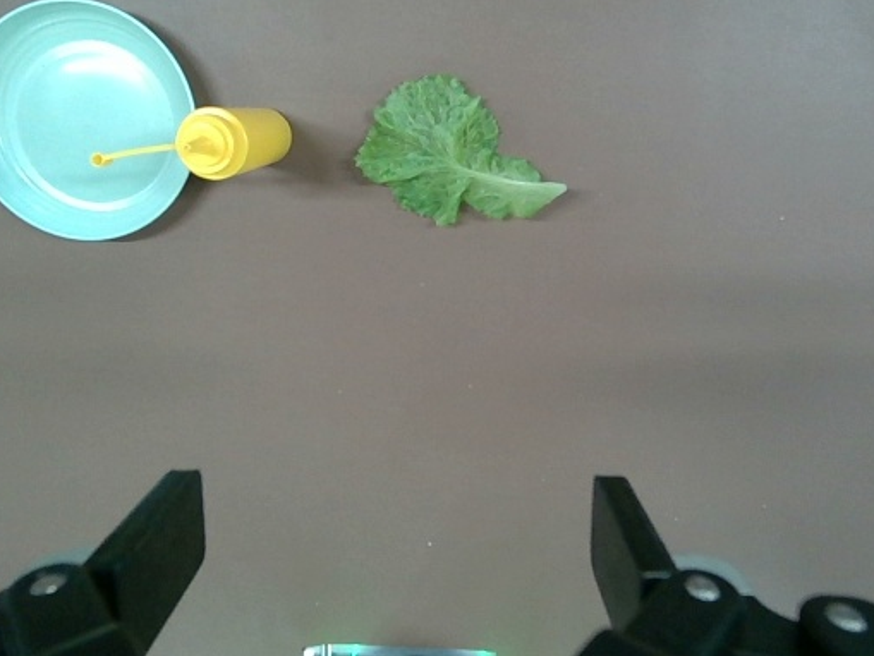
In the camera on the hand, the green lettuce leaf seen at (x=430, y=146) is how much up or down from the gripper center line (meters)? up 0.098
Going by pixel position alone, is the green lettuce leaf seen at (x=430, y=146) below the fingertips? no
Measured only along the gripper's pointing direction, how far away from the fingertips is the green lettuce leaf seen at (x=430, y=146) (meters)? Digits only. 0.408
